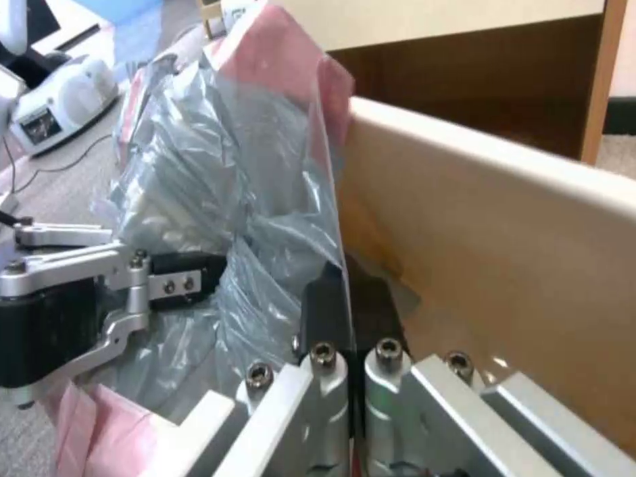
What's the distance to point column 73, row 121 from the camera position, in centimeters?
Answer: Roughly 159.9 cm from the viewpoint.
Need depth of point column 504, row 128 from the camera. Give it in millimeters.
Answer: Looks like 584 mm.
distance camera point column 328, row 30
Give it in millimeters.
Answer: 420 mm or so.
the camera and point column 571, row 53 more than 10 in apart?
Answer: Yes
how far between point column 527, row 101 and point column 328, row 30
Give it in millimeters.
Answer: About 420 mm.
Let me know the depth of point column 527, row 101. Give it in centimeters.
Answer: 60.4 cm from the camera.
